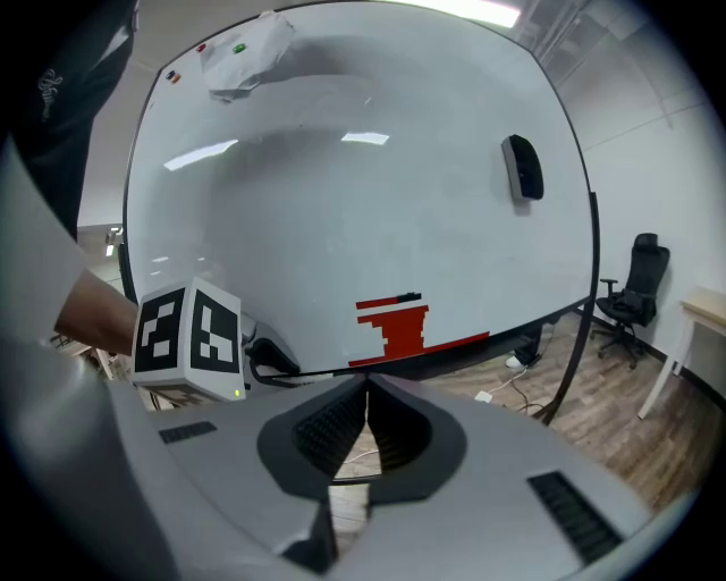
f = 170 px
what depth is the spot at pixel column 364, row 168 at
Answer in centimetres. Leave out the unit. 20.1
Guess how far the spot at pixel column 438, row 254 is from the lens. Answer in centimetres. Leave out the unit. 23.3
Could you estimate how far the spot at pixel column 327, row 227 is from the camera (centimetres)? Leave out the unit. 21.4
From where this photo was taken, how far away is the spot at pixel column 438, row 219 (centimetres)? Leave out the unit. 22.2
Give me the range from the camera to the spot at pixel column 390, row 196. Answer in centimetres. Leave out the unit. 21.2
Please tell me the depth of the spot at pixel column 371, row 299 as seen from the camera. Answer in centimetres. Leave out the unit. 23.8
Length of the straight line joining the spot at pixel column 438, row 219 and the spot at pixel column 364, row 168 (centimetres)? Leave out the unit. 12.4
